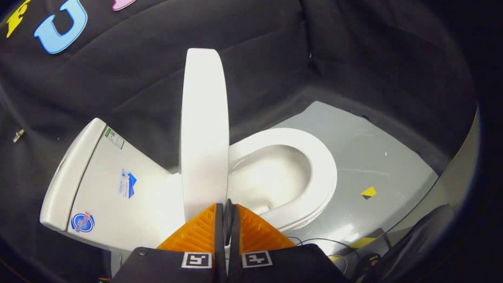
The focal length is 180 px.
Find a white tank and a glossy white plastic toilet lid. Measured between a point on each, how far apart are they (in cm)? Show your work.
White tank: at (101, 187), depth ≈ 27.3 cm
Glossy white plastic toilet lid: at (204, 132), depth ≈ 12.7 cm
Offset in the image plane ≈ 25.9 cm
Depth offset = 27.3 - 12.7 = 14.6 cm
Distance = √(offset in the image plane² + depth offset²) = √(25.9² + 14.6²) = 29.7 cm
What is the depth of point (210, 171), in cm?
12.8
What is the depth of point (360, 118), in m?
0.803
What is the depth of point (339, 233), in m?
0.482
